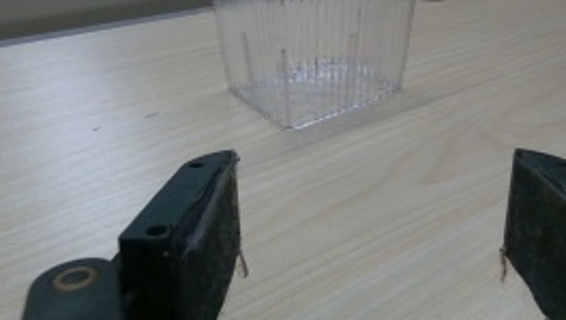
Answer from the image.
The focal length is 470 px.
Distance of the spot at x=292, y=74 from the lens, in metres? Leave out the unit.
0.258
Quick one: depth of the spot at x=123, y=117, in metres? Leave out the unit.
0.304
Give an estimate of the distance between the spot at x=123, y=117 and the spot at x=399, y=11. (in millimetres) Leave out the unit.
184
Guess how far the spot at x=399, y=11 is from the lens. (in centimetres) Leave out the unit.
27.9
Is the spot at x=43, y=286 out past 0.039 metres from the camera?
yep
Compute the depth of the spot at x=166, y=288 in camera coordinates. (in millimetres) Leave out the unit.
70
